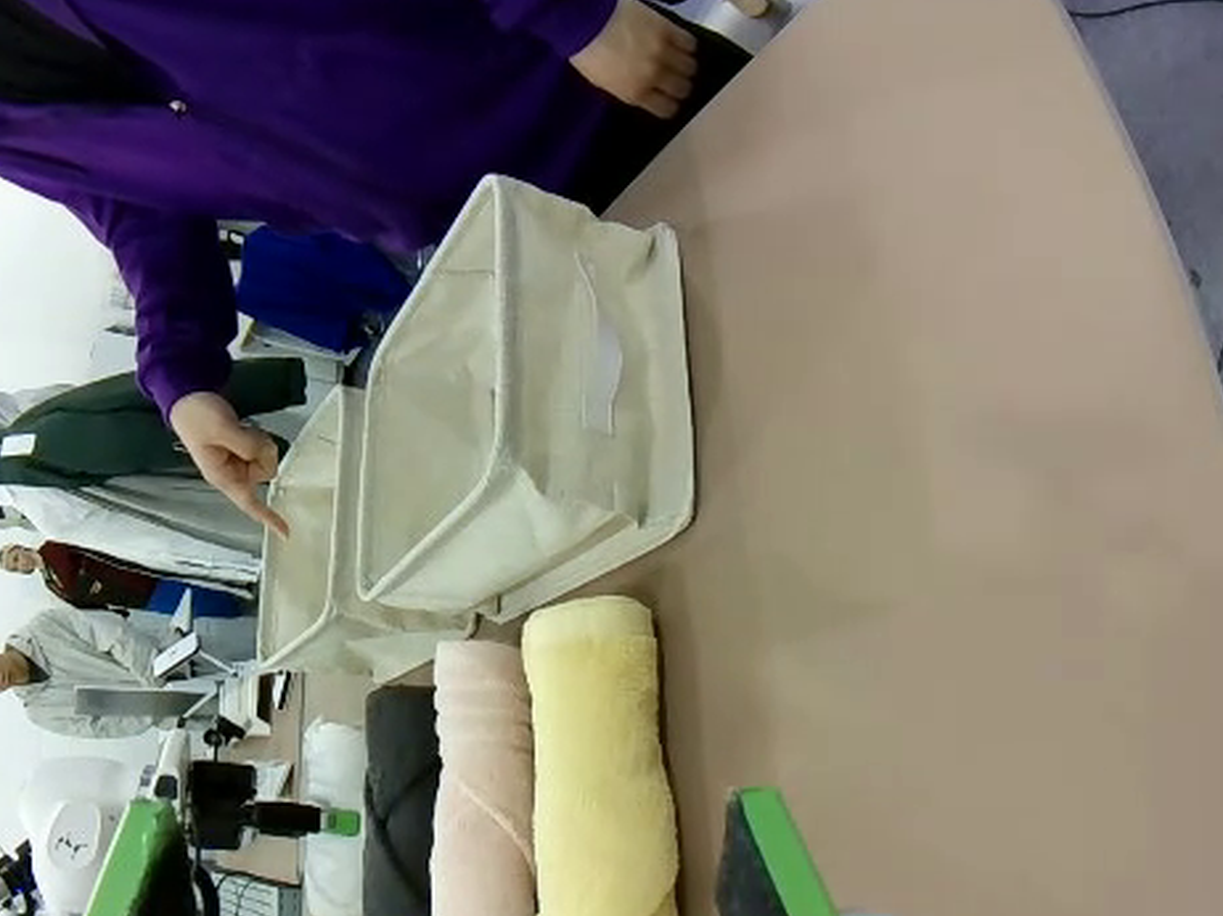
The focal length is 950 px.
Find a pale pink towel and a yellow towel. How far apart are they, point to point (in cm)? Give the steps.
Pale pink towel: pixel (483, 816), depth ≈ 64.1 cm
Yellow towel: pixel (607, 851), depth ≈ 49.2 cm
Offset in the image plane ≈ 6.7 cm
Depth offset = 64.1 − 49.2 = 14.9 cm
Straight-line distance = √(offset in the image plane² + depth offset²) = √(6.7² + 14.9²) = 16.3 cm
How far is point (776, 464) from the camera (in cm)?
48.8
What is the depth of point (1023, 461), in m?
0.345
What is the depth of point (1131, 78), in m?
1.030
